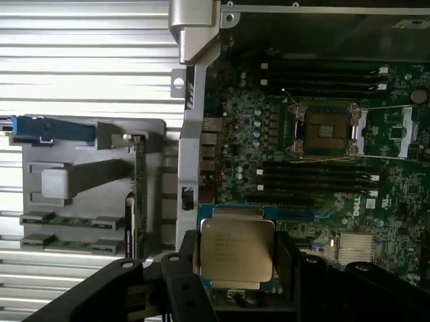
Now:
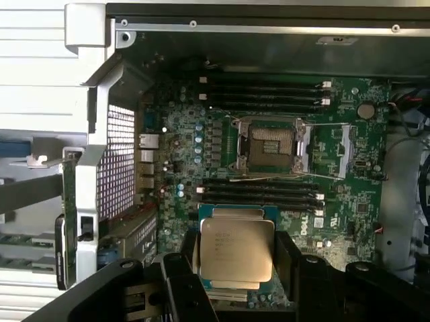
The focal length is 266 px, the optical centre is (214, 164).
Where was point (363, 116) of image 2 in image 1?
[416, 101]
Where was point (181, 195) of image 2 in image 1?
[239, 177]
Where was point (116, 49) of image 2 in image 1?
[220, 29]
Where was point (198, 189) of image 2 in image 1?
[258, 171]
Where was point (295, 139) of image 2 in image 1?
[349, 123]
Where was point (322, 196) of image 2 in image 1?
[377, 177]
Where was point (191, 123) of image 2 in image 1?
[249, 108]
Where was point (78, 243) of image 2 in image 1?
[179, 213]
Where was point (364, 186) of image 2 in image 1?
[415, 168]
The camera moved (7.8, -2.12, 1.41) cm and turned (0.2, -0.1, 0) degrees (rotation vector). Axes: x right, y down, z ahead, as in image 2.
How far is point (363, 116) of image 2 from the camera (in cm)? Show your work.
In image 1: (416, 101)
Lens distortion: small
With the camera's turn undone = (416, 101) rotated by (-0.2, 0.1, 0) degrees = (417, 102)
Disparity in x = 417 − 363 = 54 px
Pixels from centre = 417 − 214 = 203 px
Depth = (focal length × move right − pixels from centre × move ahead) ÷ disparity = (266 × 7.8 − 203 × 1.41) ÷ 54 = (2074.8 − 286.23) ÷ 54 = 1788.57 ÷ 54 = 33.1 cm
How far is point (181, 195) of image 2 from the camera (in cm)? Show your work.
In image 1: (239, 177)
Lens distortion: small
With the camera's turn undone = (239, 177) rotated by (-0.2, 0.1, 0) degrees = (239, 178)
Disparity in x = 239 − 181 = 58 px
Pixels from centre = 239 − 214 = 25 px
Depth = (focal length × move right − pixels from centre × move ahead) ÷ disparity = (266 × 7.8 − 25 × 1.41) ÷ 58 = (2074.8 − 35.25) ÷ 58 = 2039.55 ÷ 58 = 35.2 cm
